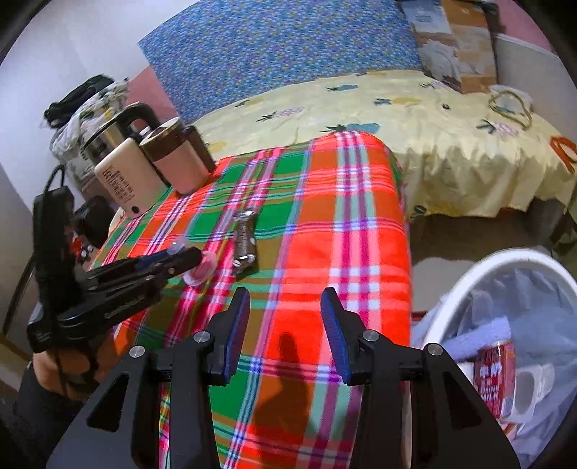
From the viewpoint of this photo, pixel [125, 117] is 33 cm away.
Looking through the camera, pixel [250, 153] is about 41 cm away.
Straight-line distance, pixel [189, 70] to pixel [125, 117]: 114 cm.
The distance between the lens and pixel [117, 333] is 22 cm.
Pixel [388, 121] sits 51 cm from the camera.
From where the picture was taken, pixel [189, 70] is about 104 cm away.
